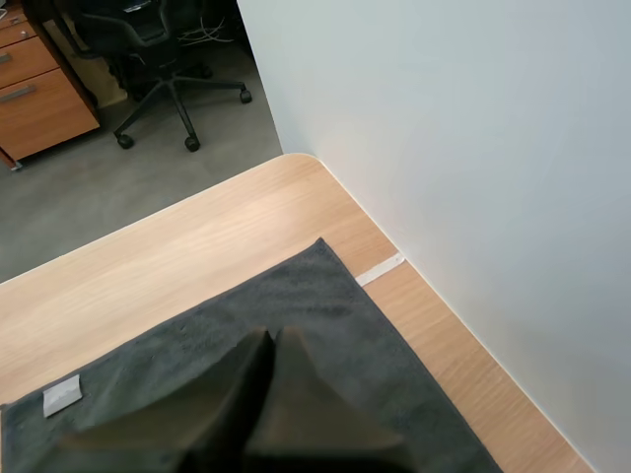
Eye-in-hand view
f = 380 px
In this image, the depth of the point at (368, 216) is roughly 0.418 m.
Relative to the camera, the point at (90, 402) sits at a depth of 0.332 m.
In the comparison between the point at (236, 32) and the point at (360, 168), the closer to the camera is the point at (360, 168).
From the viewpoint of this photo, the point at (100, 379) is 0.343 m away.
Going straight from the point at (355, 166) to the point at (236, 32) covers 2.204 m.
Along the optical axis, the point at (355, 166) is offset behind the point at (435, 169) by 0.131 m.
Measured in 3D, the distance from the point at (100, 379) to the point at (368, 216) is 0.304 m.
